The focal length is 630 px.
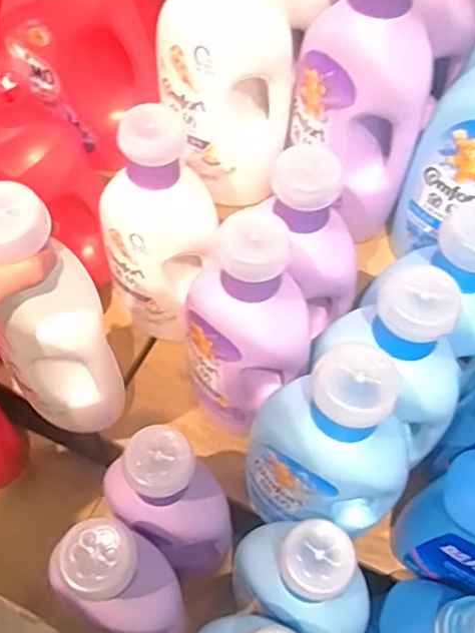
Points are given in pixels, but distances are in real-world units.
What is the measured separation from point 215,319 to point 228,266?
8.1 cm

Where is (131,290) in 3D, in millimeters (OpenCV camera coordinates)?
(-129, -31, 766)

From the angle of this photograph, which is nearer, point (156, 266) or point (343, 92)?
point (343, 92)

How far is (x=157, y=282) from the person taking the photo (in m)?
0.732

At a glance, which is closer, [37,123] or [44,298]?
[44,298]

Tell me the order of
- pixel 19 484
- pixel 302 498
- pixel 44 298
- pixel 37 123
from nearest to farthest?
1. pixel 44 298
2. pixel 302 498
3. pixel 37 123
4. pixel 19 484

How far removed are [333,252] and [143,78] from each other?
0.296 metres

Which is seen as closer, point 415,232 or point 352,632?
point 352,632

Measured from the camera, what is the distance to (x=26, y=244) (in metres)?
0.455

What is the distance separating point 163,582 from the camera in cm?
58.7

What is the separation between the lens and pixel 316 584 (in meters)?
0.511

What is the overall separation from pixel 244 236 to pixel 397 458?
220mm

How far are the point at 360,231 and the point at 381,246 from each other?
3.5cm

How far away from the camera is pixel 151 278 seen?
2.386ft

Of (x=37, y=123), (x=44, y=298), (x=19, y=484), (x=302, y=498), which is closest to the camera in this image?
(x=44, y=298)

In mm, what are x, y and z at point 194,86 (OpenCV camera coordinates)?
(-44, -232, 642)

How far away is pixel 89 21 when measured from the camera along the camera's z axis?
63.1 centimetres

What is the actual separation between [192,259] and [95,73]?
0.234m

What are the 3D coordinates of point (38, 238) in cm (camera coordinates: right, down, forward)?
(-14.7, -5.7, 46.5)

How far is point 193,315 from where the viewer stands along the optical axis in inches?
24.38

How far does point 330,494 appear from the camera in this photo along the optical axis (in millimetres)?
543

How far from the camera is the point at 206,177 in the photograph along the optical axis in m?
0.732

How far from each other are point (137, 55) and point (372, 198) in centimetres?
29.8
